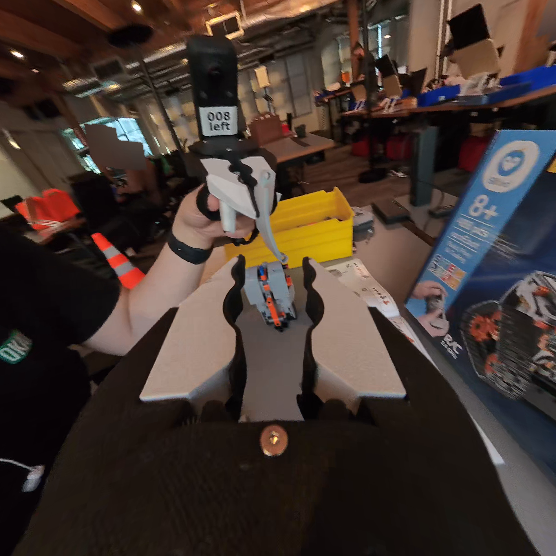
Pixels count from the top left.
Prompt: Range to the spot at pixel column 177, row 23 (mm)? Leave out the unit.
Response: 4732

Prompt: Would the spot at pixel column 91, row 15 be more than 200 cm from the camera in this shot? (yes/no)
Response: Yes.

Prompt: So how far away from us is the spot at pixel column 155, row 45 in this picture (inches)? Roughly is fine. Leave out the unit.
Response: 195

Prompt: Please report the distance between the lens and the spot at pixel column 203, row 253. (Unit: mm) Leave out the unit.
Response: 339

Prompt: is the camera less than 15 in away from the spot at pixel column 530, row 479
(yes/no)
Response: Yes.

